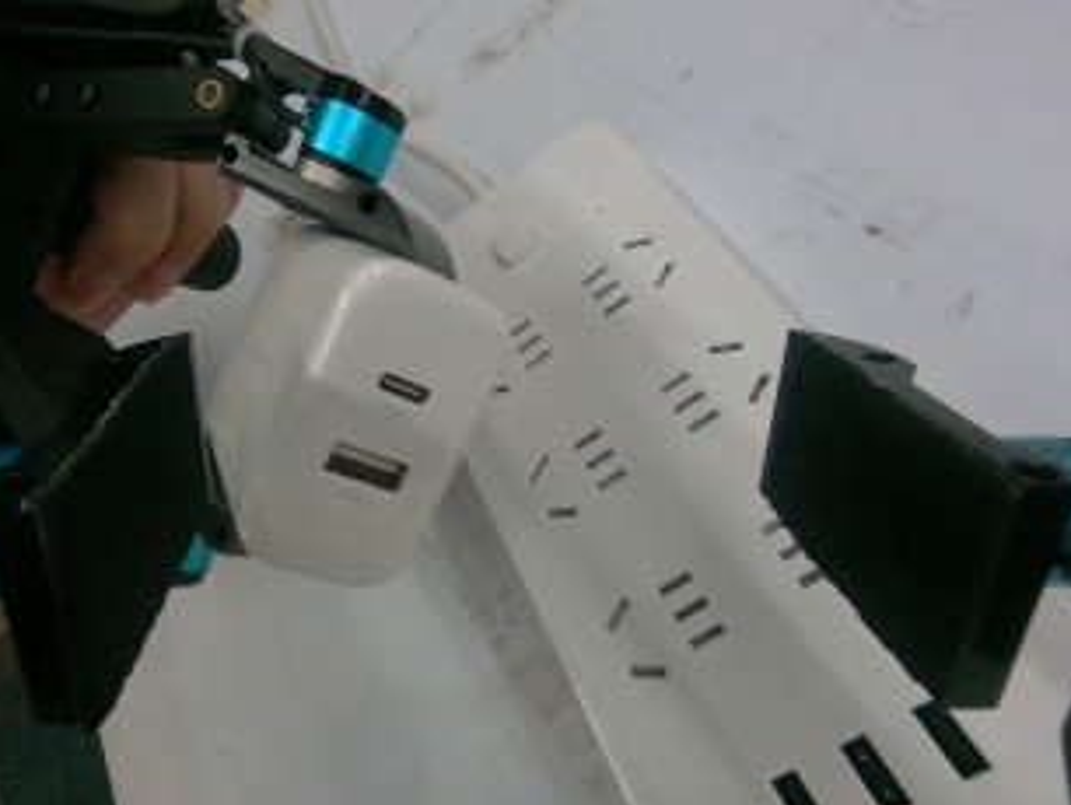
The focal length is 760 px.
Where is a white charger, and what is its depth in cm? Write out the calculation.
Location: (362, 369)
Edge pixels: (270, 562), (410, 265)
Span in pixels = √((410 − 270)² + (562 − 265)²) = 328 px
Actual span ≈ 4.8 cm
Depth = focal length × actual span ÷ span in pixels = 760 × 4.8 ÷ 328 = 11.1 cm
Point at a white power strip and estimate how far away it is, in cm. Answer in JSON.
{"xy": [750, 698], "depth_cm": 14.8}
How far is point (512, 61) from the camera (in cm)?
31.5
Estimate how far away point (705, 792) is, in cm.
14.5
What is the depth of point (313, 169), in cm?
12.6
